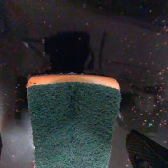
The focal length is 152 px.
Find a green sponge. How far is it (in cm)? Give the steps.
Pixel: (74, 117)
Opposite edges: (31, 120), (115, 120)
Size in pixels = 115 − 31 = 84 px
True size ≈ 4.9 cm
Depth = focal length × true size ÷ size in pixels = 152 × 4.9 ÷ 84 = 8.9 cm
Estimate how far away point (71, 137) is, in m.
0.092
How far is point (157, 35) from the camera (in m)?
0.103
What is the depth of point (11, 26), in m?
0.100
